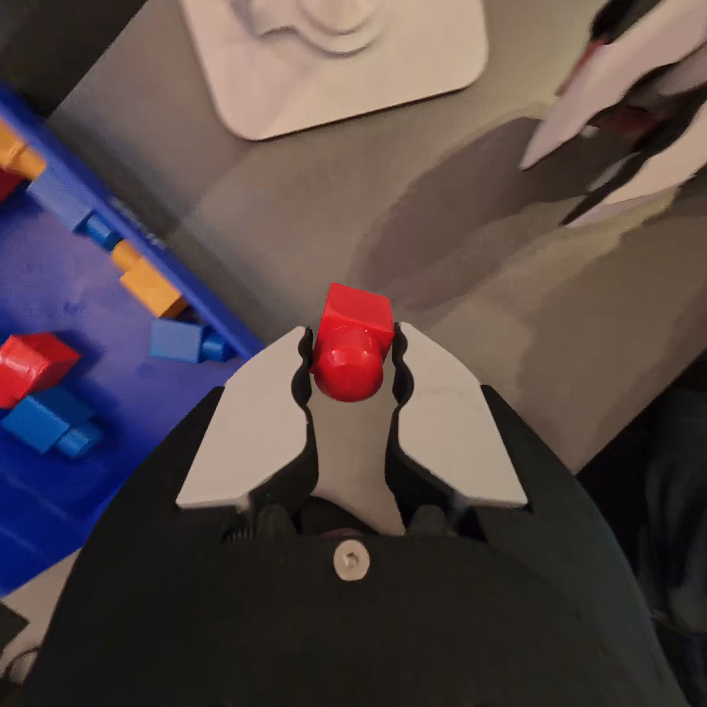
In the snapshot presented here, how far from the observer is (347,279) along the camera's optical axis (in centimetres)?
27.0

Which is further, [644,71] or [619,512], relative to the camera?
[619,512]

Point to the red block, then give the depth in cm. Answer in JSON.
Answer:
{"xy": [354, 336], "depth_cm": 11.5}

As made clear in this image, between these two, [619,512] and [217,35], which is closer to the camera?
[217,35]

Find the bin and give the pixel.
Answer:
[214, 302]

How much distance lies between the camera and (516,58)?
253mm

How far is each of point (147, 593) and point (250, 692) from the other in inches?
0.83

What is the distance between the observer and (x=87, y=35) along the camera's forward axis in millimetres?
221

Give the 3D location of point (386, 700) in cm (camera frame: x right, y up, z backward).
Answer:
(0.4, -4.3, -3.6)

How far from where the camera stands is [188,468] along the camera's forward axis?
0.067 m

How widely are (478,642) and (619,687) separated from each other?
0.017 metres

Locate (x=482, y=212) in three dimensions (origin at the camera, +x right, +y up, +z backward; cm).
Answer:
(11.8, 12.9, -27.2)

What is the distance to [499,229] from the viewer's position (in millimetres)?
276

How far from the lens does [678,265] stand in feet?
0.981

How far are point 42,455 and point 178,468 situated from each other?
279mm

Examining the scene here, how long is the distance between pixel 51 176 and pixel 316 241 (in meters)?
0.184

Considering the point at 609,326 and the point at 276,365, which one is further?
the point at 609,326

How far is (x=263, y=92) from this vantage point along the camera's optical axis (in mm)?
235

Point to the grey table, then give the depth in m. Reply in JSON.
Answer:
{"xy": [291, 229], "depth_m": 0.258}

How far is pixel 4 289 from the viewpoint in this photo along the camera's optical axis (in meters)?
0.240
